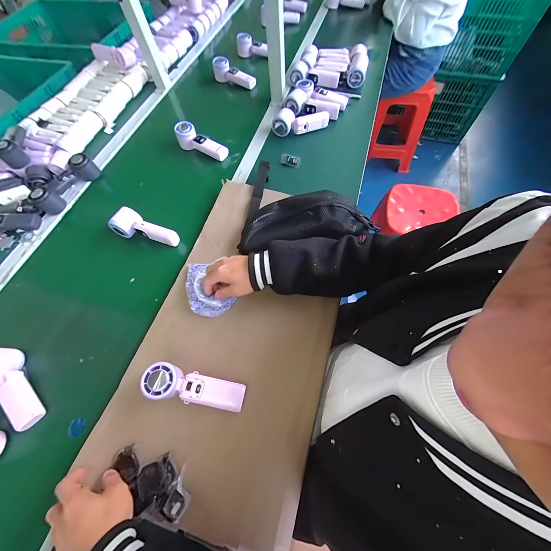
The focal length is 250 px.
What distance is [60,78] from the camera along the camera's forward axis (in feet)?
2.909

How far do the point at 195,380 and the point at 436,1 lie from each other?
5.407 ft

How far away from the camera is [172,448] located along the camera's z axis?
407 mm

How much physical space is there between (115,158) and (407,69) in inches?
53.44

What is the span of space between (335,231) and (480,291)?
0.320 meters

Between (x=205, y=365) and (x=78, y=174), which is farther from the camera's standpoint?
(x=78, y=174)

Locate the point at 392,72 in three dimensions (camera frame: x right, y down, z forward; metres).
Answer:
(0.555, -0.967, 1.175)

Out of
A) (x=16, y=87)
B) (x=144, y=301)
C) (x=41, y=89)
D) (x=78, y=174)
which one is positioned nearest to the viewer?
(x=144, y=301)

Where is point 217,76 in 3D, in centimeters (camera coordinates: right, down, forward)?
(-20.5, -71.1, 88.1)

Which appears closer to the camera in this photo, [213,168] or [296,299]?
[296,299]

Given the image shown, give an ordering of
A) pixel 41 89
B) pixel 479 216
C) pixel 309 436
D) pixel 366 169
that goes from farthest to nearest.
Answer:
pixel 366 169 > pixel 41 89 > pixel 309 436 > pixel 479 216

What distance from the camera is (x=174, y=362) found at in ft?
1.614

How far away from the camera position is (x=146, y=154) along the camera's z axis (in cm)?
77.3

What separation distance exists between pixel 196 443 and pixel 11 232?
69.9 centimetres

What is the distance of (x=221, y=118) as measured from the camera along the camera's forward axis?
957 millimetres

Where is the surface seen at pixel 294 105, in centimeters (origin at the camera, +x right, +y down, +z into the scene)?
(5.8, -52.3, 76.2)

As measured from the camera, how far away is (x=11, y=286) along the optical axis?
1.848 ft

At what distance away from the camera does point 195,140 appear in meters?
0.710

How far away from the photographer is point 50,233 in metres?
0.642

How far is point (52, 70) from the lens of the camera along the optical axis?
917 millimetres

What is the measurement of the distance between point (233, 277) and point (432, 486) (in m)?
0.351

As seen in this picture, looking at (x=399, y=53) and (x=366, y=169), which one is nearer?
(x=399, y=53)

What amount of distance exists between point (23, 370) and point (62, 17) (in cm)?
176.0
